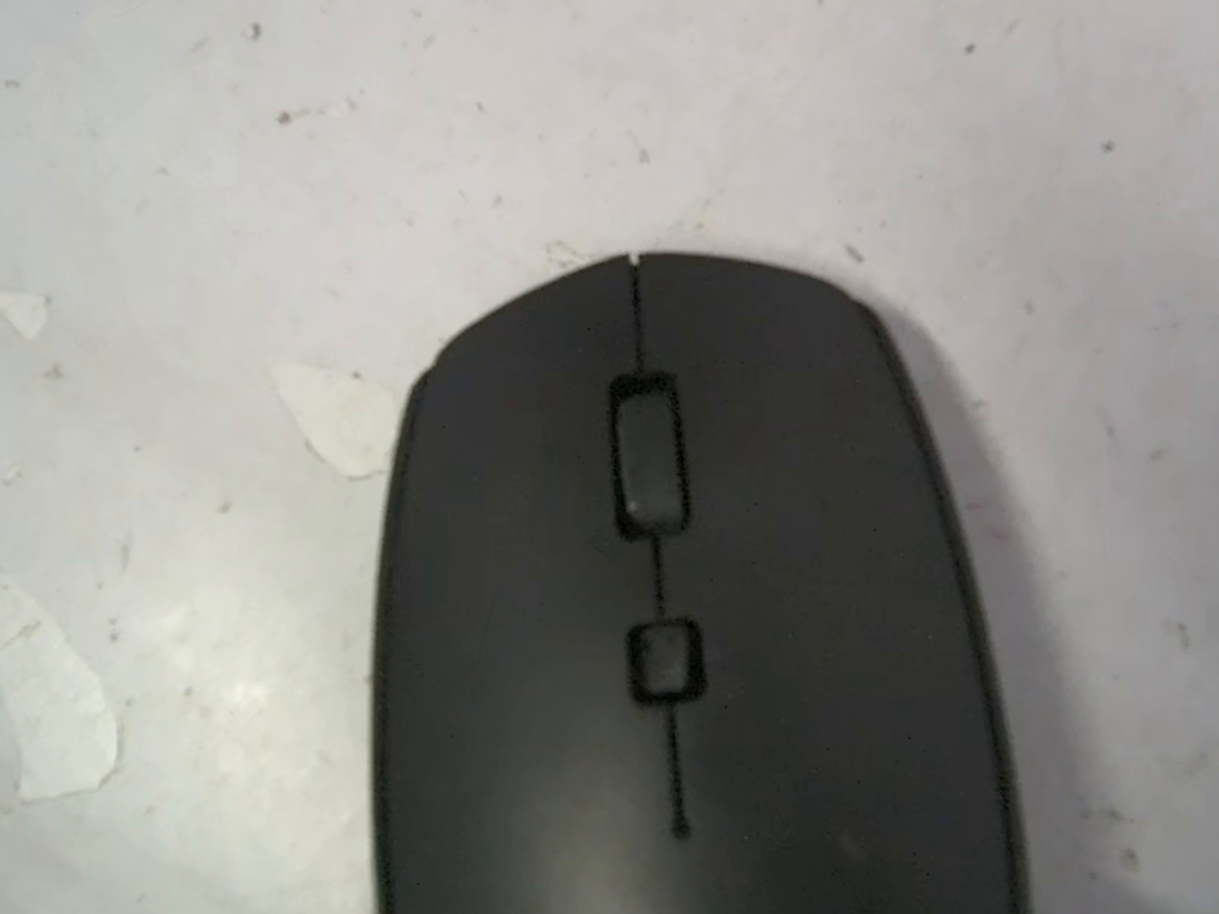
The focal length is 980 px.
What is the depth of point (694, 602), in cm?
8.8
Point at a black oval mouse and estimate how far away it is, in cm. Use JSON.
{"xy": [705, 905], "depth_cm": 7.9}
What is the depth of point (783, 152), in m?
0.123
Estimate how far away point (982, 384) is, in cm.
11.5
